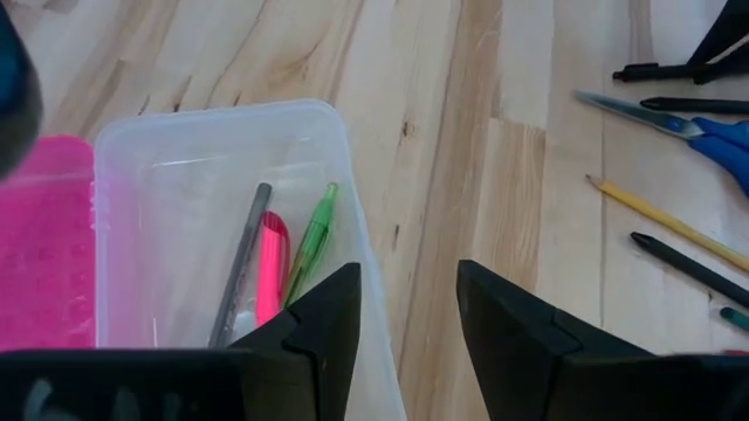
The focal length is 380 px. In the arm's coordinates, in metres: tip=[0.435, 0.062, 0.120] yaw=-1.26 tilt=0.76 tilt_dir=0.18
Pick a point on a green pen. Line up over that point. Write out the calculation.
Green pen: pixel (307, 240)
Spot straight below the gripper: (371, 327)
Error right in the picture ≈ -0.039 m
Error up in the picture ≈ 0.048 m
Picture right, in the arm's axes = (cos(yaw), sin(yaw)) = (cos(-1.26), sin(-1.26)) = (0.306, -0.952)
Picture up, in the arm's axes = (-sin(yaw), cos(yaw)) = (0.952, 0.306)
Move = error right × picture right + error up × picture up = -0.039 × (0.306, -0.952) + 0.048 × (0.952, 0.306) = (0.034, 0.052) m
Target = tip + move = (0.435, 0.062) + (0.034, 0.052) = (0.469, 0.114) m
Distance to move = √(0.034² + 0.052²) = 0.062 m
Lined up before moving (within 0.02 m)? 0.062 ≥ 0.02, so no
